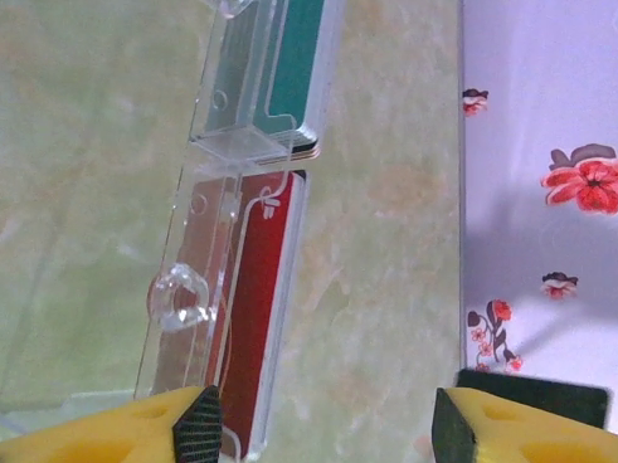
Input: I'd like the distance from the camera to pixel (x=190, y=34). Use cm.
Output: 24.3 cm.
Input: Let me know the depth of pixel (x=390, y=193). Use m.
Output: 0.432 m.
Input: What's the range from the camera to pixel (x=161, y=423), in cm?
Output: 7.4 cm.
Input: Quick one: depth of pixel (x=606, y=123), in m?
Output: 0.587 m.
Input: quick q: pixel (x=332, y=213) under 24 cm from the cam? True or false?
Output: False.
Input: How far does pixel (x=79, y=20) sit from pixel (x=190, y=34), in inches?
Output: 2.3 in.
